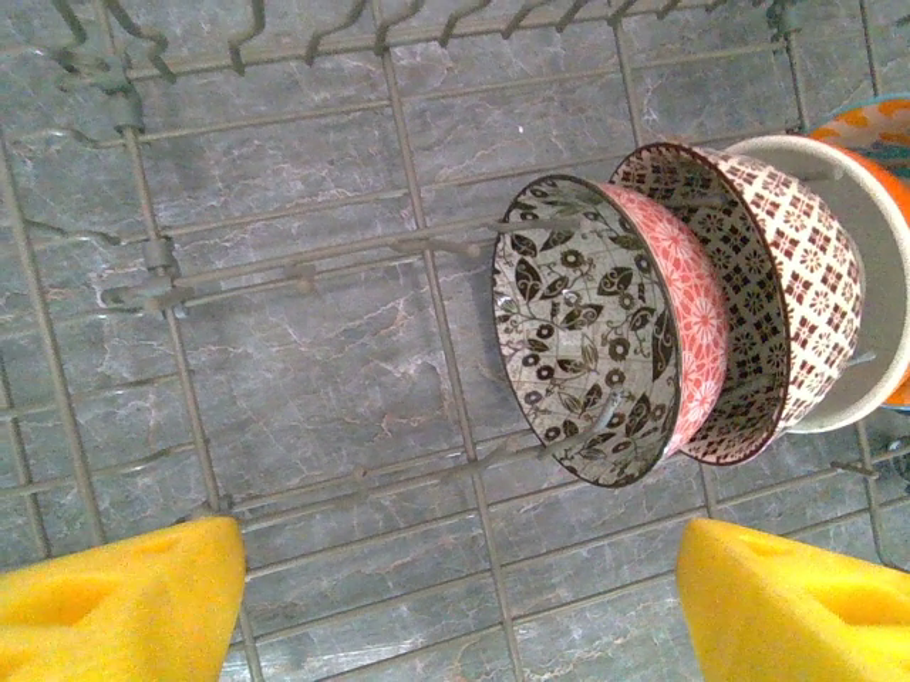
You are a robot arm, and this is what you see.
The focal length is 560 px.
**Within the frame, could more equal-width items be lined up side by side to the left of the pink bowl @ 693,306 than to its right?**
yes

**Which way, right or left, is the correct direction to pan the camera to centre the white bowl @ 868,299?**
right

